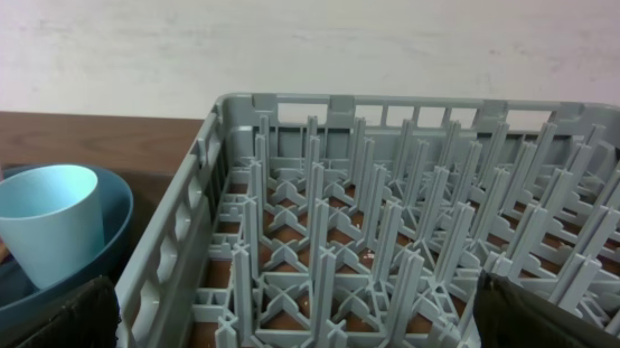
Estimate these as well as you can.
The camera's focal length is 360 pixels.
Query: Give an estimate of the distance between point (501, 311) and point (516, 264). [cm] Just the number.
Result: 25.8
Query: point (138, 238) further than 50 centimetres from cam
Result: no
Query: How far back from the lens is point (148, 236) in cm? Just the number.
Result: 20.9
